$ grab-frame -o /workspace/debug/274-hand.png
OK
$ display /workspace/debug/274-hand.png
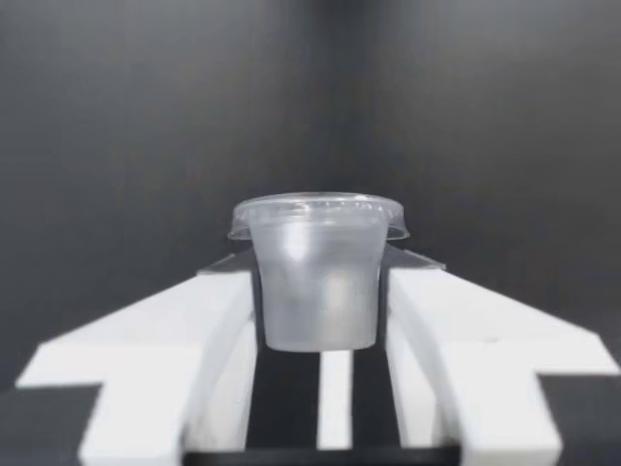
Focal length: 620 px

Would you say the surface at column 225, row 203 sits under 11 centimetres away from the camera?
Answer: No
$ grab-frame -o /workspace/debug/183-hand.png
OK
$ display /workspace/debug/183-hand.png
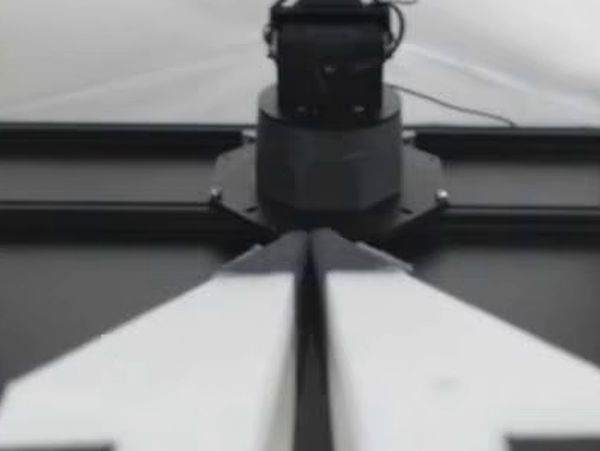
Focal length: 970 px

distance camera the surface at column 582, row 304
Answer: 67.3 centimetres
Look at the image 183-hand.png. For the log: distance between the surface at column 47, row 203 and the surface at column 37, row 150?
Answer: 15.5 centimetres
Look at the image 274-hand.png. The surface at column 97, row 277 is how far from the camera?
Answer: 19.4 centimetres
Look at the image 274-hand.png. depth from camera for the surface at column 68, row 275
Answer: 19.5 centimetres
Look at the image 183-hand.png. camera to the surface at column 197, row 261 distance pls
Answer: 73.5 centimetres
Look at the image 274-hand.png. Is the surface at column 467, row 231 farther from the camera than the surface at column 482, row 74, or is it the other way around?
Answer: The surface at column 482, row 74
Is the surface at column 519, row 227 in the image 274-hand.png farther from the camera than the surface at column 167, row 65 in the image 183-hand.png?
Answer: No
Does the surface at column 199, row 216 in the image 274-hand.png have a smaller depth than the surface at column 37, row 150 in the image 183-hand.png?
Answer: Yes
